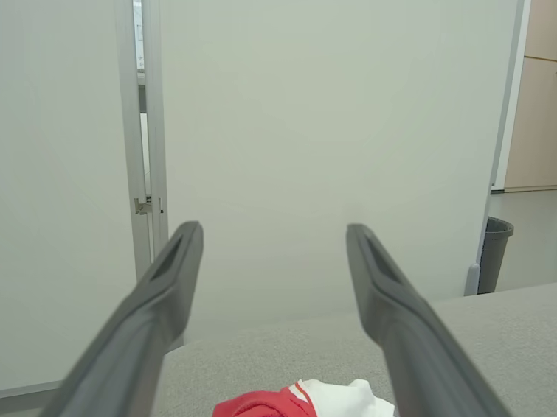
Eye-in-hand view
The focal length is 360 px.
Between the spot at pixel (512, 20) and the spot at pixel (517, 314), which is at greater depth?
spot at pixel (512, 20)

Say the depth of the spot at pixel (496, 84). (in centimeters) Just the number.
106.4

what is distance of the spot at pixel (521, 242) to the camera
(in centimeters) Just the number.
233.5

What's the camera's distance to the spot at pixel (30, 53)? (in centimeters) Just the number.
65.2

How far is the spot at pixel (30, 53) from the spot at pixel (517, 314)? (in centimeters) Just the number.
98.9

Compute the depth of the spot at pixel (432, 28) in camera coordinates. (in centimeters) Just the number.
94.4

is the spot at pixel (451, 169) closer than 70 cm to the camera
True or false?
False

